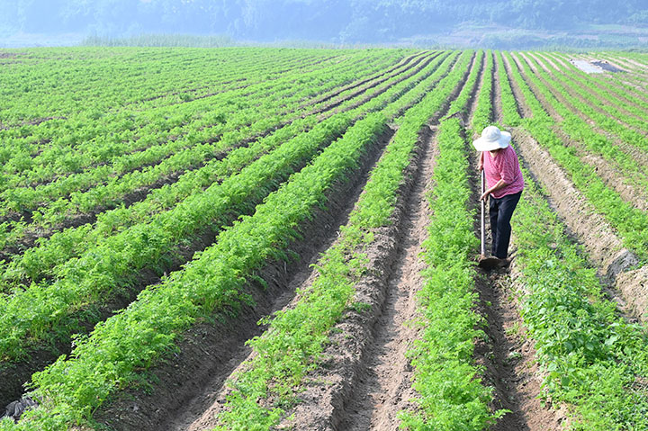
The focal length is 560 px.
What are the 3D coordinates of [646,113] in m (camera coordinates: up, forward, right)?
(5.39, 29.89, 17.09)

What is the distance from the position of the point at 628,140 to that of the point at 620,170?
4.47 metres

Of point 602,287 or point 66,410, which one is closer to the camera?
point 66,410

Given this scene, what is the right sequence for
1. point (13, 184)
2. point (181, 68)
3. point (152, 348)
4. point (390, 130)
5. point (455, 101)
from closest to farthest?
point (152, 348), point (13, 184), point (390, 130), point (455, 101), point (181, 68)

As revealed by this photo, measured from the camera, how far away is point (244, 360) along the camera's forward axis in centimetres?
770

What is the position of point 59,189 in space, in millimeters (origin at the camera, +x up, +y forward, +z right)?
(630, 13617, -6373)

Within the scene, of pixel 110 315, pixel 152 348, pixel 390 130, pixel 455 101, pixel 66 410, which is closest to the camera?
pixel 66 410

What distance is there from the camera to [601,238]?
11.2 m

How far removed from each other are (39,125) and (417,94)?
2226 cm

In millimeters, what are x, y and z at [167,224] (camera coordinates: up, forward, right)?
(-169, 10609, -2935)

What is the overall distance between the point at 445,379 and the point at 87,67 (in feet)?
168

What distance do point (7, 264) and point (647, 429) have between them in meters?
9.83

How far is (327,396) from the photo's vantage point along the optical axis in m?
6.39

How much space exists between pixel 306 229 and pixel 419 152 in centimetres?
895

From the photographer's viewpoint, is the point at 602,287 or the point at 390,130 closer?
the point at 602,287

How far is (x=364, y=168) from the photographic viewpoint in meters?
17.8

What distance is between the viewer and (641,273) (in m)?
9.22

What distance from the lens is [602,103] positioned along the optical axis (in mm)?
33562

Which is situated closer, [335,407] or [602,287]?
[335,407]

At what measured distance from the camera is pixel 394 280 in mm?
9961

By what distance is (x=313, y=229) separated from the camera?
12.1 meters

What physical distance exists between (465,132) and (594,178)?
338 inches

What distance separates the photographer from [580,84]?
147 ft
